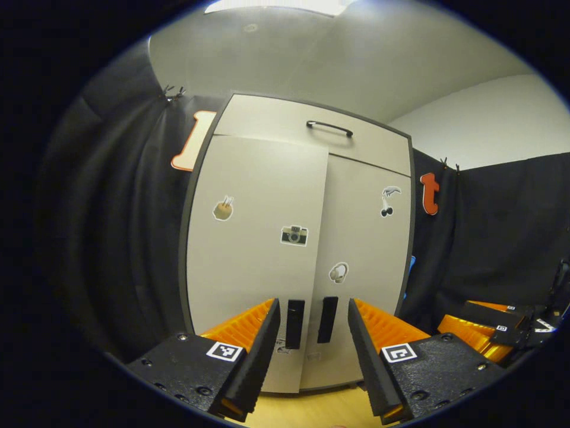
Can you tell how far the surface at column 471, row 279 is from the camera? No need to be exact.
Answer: about 76cm
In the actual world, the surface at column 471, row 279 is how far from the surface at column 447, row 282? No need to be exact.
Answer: about 23cm
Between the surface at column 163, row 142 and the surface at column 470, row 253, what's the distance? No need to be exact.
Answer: about 199cm
